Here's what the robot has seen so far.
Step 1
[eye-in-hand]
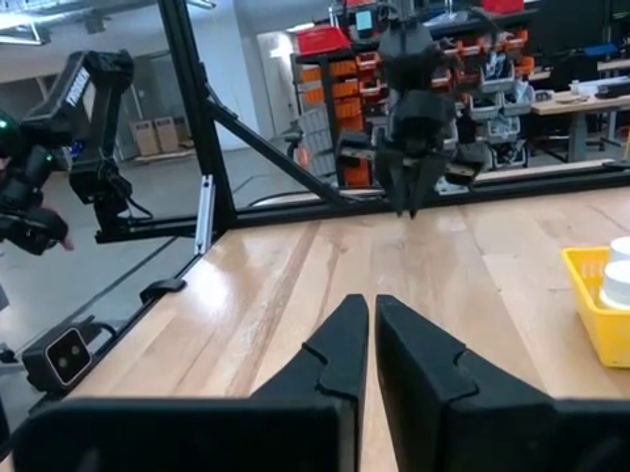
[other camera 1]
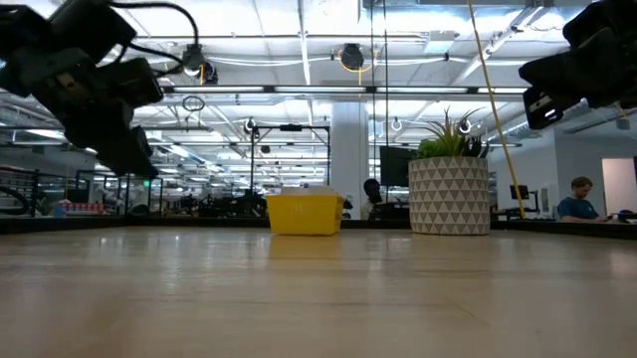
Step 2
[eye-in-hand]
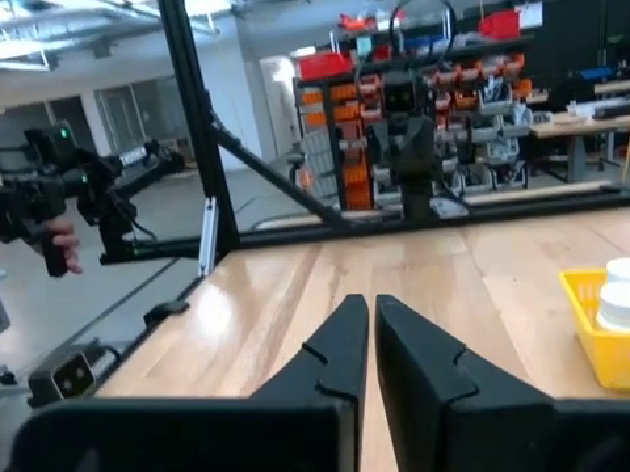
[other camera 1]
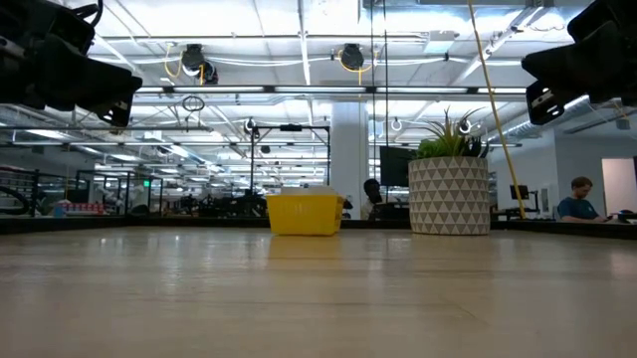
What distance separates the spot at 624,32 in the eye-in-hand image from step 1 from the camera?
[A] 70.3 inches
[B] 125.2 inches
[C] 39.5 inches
[B] 125.2 inches
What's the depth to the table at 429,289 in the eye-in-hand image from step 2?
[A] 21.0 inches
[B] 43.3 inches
[A] 21.0 inches
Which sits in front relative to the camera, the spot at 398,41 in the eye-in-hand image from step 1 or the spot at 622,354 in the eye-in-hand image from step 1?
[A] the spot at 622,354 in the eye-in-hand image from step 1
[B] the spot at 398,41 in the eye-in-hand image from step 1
[A] the spot at 622,354 in the eye-in-hand image from step 1
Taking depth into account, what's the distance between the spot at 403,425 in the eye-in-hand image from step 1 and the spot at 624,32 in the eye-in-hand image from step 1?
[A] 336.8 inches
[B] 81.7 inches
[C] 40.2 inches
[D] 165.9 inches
[D] 165.9 inches
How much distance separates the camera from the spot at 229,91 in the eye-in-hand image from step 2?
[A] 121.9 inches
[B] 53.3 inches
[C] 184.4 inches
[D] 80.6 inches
[C] 184.4 inches
